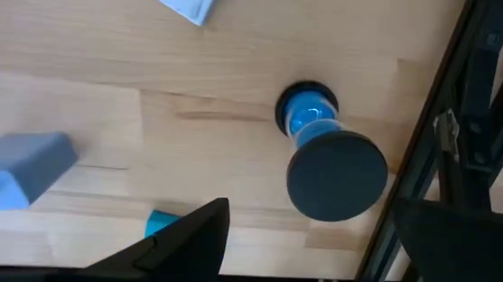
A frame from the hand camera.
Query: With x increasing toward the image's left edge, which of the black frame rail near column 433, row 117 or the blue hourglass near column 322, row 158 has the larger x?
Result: the blue hourglass
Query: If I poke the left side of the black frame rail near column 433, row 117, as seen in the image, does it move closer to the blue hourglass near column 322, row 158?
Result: no
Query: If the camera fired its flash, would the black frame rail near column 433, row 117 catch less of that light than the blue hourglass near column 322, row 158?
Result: yes
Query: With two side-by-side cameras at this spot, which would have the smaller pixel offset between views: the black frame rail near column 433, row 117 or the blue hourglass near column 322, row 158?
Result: the black frame rail
